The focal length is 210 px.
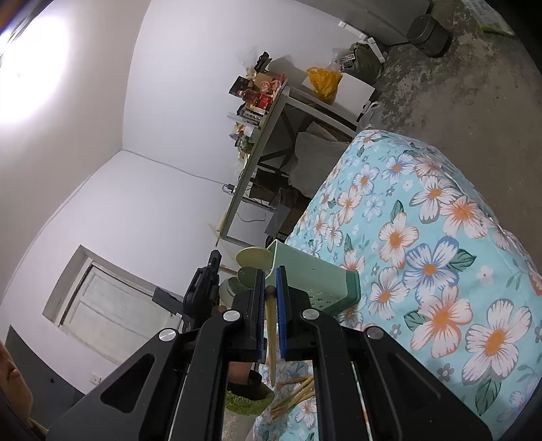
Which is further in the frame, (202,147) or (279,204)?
(202,147)

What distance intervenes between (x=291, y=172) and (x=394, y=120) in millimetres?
839

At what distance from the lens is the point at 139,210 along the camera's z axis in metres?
2.00

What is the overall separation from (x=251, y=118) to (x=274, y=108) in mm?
492

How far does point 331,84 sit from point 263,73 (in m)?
0.62

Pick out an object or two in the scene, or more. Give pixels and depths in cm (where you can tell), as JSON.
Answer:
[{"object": "wooden utensil", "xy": [271, 339]}, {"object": "green holder", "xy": [314, 281], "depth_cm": 25.8}, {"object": "floral bed", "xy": [440, 271], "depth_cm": 14.9}]

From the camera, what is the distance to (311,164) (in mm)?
1489

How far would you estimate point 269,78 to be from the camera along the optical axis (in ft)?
4.91

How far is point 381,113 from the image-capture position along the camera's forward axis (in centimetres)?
102.8

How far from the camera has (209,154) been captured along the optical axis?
247.1 cm

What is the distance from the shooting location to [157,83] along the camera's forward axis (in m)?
1.83

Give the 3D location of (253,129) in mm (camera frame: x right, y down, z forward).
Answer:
(-104, -655, 1329)

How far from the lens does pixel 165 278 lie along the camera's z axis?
1661 millimetres

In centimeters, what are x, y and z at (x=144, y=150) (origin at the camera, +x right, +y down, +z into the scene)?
(-180.0, -107.8, 250.3)

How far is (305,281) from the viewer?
0.832ft

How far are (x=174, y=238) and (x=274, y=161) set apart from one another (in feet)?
4.28

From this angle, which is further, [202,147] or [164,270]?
[202,147]

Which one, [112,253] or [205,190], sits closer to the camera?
[112,253]
